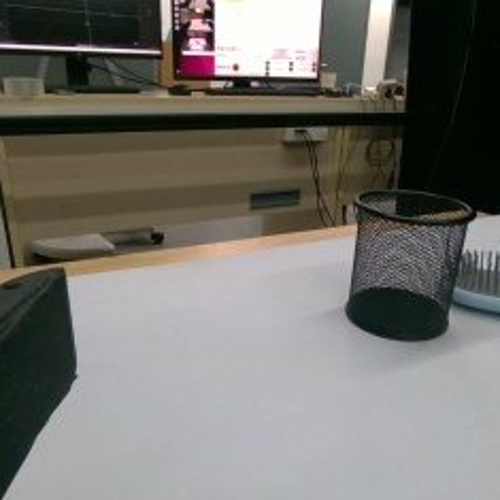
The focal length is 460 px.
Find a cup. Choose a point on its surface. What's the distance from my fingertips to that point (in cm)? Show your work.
Where the fingertips would meet: at (284, 285), depth ≈ 11.4 cm
Cup: at (411, 222), depth ≈ 31.7 cm
Ahead = object depth - fingertip depth = 31.7 - 11.4 = 20.3 cm
Right of the fingertips ≈ 10.5 cm
Down from the fingertips ≈ -3.0 cm
Distance = √(ahead² + right² + down²) = √(20.3² + 10.5² + (-3.0)²) = 23.1 cm
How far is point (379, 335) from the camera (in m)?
0.359
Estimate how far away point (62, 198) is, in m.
1.420
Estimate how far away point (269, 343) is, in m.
0.345
